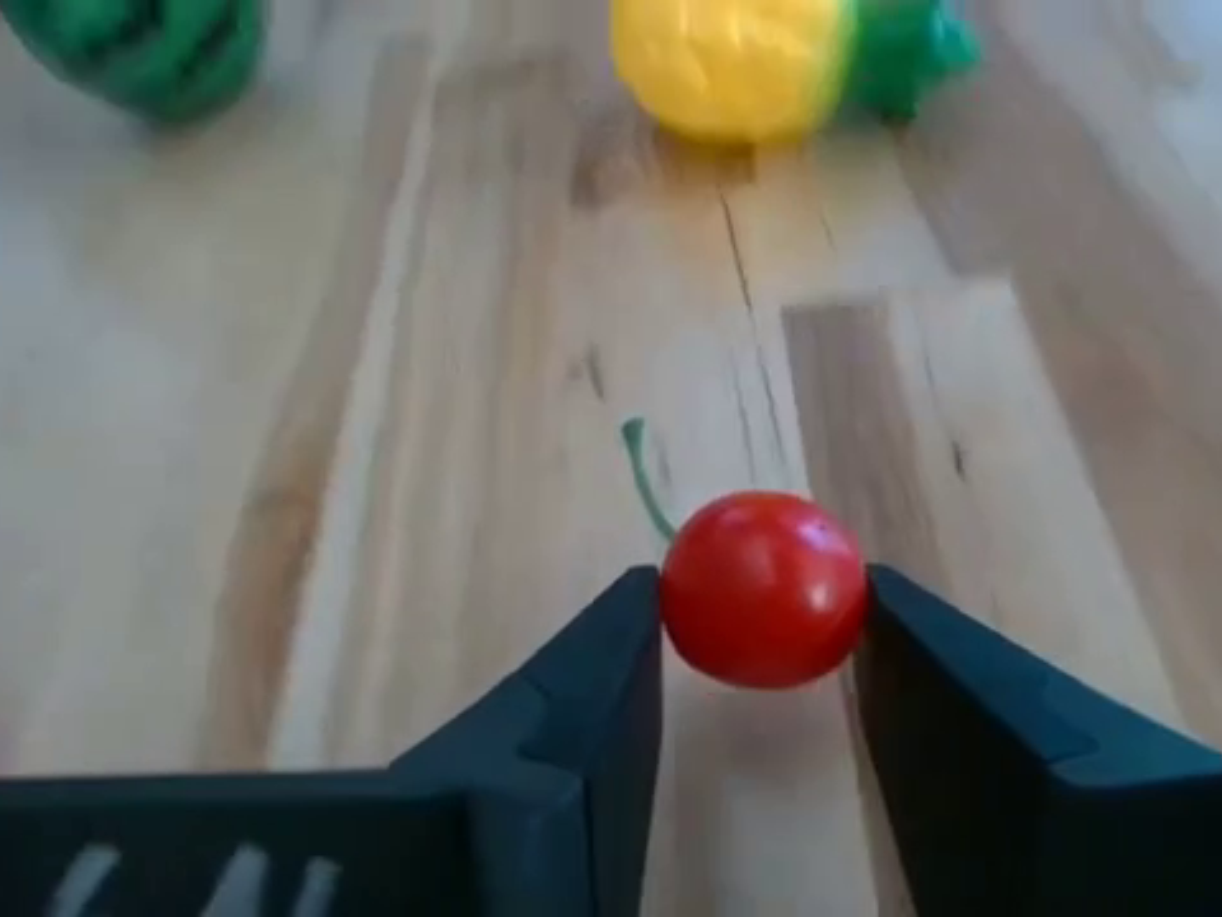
Input: Determine whether the red tomato is wider than 47 millimetres. Return JSON.
Output: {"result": false}
Input: distance from camera to the red tomato? Answer in millimeters. Return JSON.
Output: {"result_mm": 91}
